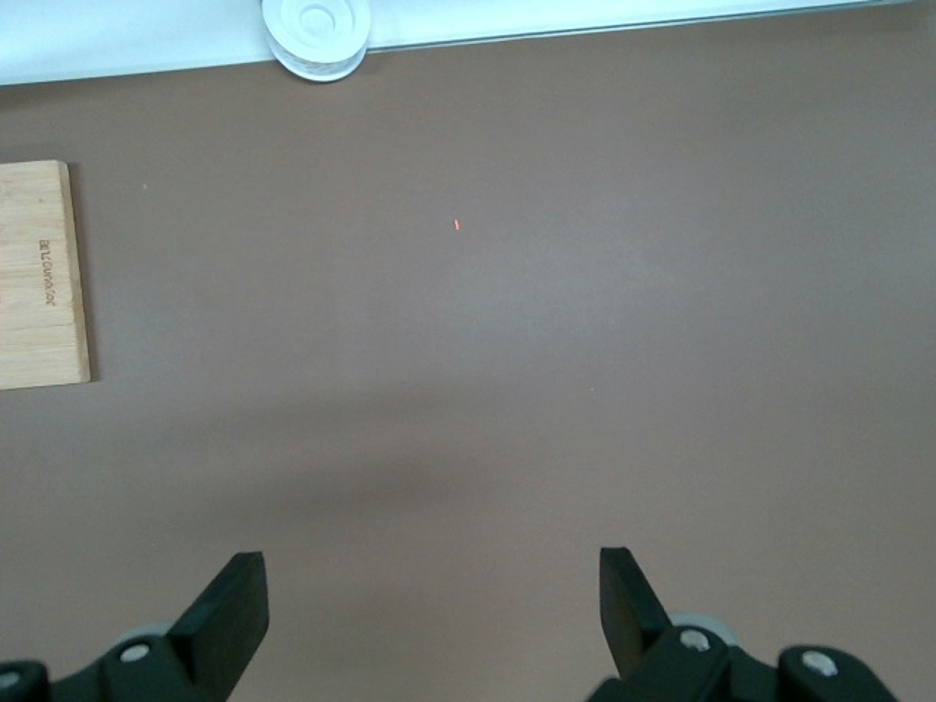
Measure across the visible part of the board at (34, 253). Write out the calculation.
Actual span: about 23.6 cm
Endpoints: (28, 162), (45, 385)
Span in the image = sqrt((45 - 28)^2 + (385 - 162)^2) = 224 px
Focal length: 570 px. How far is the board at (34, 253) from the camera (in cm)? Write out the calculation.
Distance = focal length * actual span / span in the image = 570 * 23.6 / 224 = 60.1 cm
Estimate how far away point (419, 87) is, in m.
0.60
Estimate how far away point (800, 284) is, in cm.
60.7
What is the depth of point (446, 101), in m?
0.60
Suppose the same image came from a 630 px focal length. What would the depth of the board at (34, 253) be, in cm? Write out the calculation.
Distance = focal length * actual span / span in the image = 630 * 23.6 / 224 = 66.4 cm
